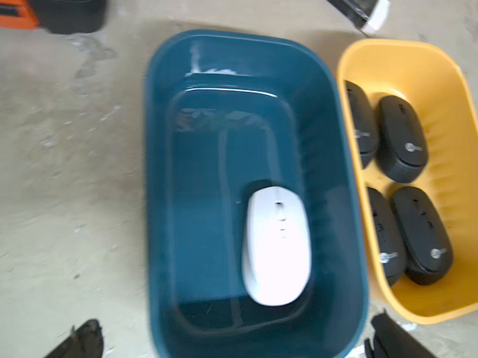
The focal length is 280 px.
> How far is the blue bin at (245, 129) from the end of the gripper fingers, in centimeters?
The blue bin at (245, 129) is 20.9 cm away.
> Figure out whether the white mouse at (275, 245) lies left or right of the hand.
Should be right.
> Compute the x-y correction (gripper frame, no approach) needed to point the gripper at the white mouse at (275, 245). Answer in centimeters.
Move 2.9 cm right and 6.7 cm down.
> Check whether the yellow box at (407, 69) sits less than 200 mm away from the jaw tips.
No
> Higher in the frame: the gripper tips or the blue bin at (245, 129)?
The blue bin at (245, 129) is higher in the frame.
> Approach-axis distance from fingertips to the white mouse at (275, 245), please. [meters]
About 0.125 m, forward only.
